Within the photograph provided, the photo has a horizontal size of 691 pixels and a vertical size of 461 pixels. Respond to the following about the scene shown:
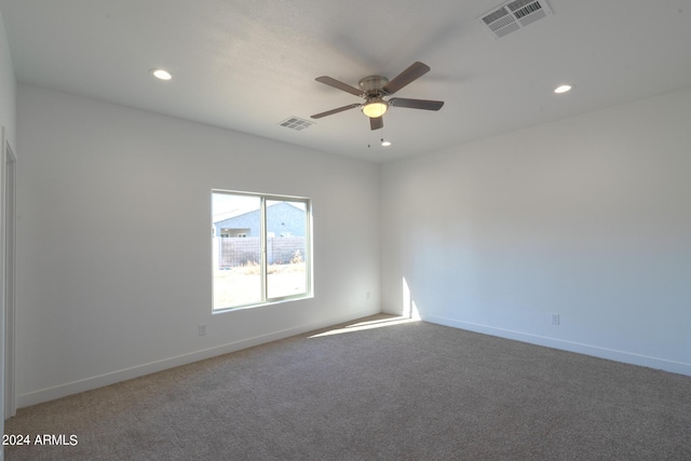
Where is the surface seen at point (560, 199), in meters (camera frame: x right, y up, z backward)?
(2.65, 0.38, -3.99)

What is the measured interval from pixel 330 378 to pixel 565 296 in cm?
299

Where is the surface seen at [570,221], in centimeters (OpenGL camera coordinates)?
(271, 10, -392)

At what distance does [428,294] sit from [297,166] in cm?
292

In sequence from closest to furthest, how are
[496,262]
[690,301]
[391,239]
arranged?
[690,301] → [496,262] → [391,239]

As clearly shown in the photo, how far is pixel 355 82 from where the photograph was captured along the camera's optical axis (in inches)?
114

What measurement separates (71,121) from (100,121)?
227 millimetres

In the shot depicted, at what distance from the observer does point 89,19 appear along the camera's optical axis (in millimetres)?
2080

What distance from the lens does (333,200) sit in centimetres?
533

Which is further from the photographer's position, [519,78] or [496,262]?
[496,262]

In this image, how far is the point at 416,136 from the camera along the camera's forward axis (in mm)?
4473

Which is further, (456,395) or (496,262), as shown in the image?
(496,262)

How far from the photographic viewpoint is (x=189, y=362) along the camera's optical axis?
370cm

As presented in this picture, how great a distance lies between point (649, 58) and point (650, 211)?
159cm

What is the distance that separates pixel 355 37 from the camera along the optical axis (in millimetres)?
2266

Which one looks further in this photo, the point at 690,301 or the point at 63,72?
the point at 690,301

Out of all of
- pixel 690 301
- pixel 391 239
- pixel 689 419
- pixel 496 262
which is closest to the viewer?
pixel 689 419

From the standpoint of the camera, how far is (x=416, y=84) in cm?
295

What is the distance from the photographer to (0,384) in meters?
2.05

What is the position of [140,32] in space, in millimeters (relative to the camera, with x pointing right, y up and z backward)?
(-1389, 1341, -2205)

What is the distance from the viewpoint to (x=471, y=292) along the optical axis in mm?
4809

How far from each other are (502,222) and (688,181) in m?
1.81

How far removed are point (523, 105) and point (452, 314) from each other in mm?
3062
